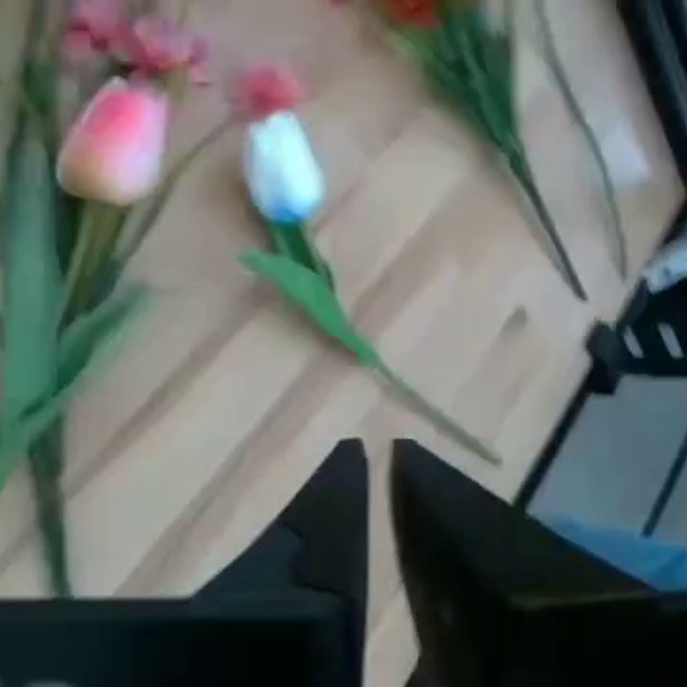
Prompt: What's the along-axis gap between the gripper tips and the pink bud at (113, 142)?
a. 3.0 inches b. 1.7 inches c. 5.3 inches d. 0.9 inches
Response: c

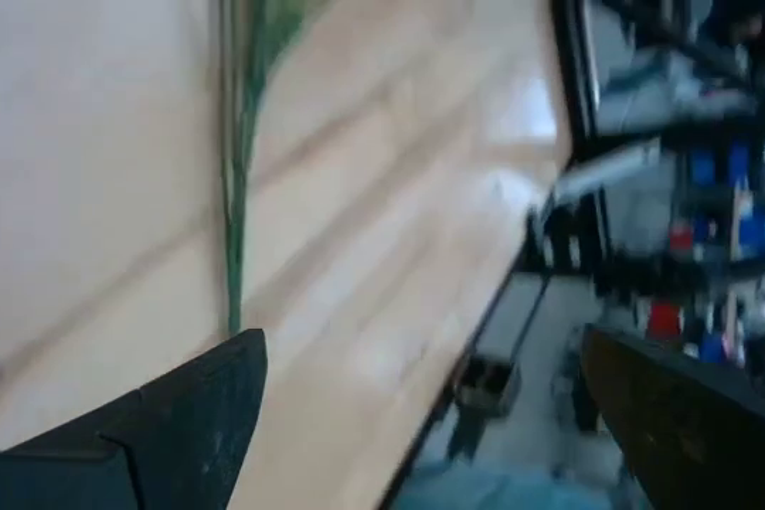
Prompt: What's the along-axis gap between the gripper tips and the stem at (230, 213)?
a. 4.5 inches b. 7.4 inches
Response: a

